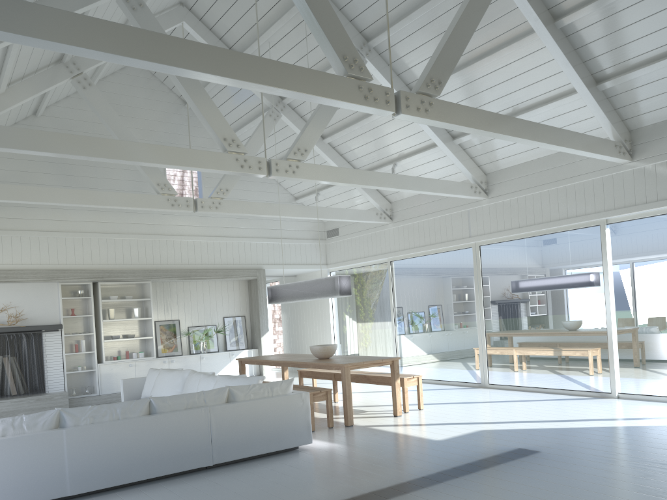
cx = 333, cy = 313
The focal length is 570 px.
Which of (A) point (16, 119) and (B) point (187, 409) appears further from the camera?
(A) point (16, 119)

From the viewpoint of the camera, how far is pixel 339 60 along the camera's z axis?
4.70m

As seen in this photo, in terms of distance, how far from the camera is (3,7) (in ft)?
10.8

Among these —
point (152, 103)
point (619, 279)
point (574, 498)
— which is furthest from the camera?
point (152, 103)

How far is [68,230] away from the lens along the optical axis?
987cm

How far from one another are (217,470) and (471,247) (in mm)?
6064

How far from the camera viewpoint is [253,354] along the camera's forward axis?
39.1 ft

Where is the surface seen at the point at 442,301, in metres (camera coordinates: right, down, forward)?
(1.94, -0.20, 10.21)

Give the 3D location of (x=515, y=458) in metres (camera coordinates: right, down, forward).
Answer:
(1.59, 1.27, 5.00)

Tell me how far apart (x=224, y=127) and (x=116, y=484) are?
13.3ft

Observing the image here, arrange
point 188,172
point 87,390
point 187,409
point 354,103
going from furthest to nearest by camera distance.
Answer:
point 188,172 > point 87,390 > point 187,409 > point 354,103

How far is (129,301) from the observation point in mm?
10848

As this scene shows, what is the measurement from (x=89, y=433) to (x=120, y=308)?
6586 millimetres

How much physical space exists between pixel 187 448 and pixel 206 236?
6.92 m

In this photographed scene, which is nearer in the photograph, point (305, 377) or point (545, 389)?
point (545, 389)

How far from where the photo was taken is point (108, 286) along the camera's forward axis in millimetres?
10697

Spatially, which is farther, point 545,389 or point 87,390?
point 87,390

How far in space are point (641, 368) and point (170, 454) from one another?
19.6 feet

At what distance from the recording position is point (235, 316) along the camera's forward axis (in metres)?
12.0

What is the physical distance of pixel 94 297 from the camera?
1050 centimetres

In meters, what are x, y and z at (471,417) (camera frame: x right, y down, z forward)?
(1.69, 1.28, 7.00)

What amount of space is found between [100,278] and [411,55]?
20.8ft

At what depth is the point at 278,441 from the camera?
5.63 meters
